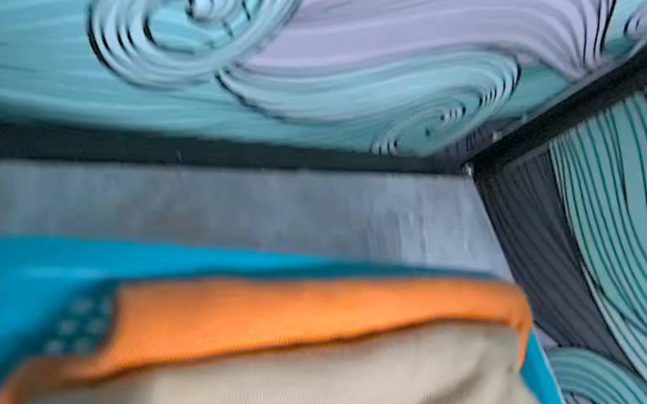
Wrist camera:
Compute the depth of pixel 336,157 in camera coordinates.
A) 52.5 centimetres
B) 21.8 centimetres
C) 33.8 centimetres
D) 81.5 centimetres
A
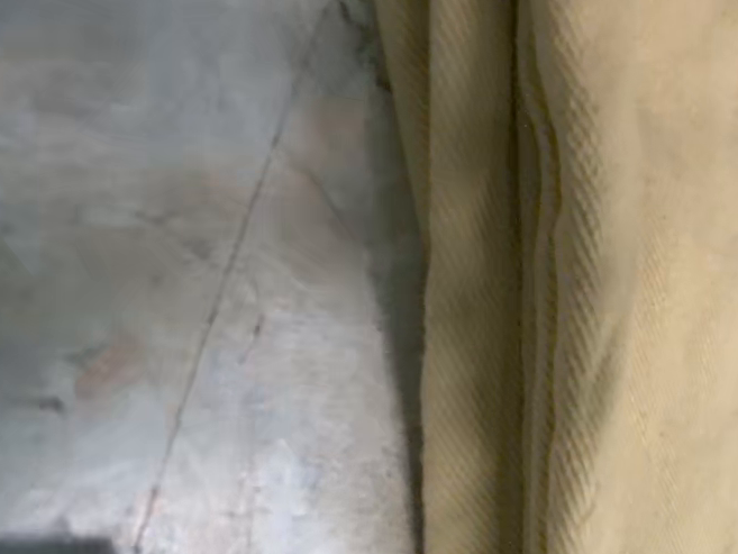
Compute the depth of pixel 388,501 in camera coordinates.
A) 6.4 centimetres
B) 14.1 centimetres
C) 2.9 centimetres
B
